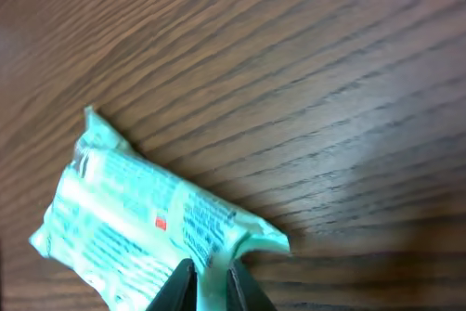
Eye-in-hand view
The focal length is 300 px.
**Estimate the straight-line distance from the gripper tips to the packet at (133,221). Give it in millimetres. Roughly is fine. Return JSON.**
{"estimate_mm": 57}

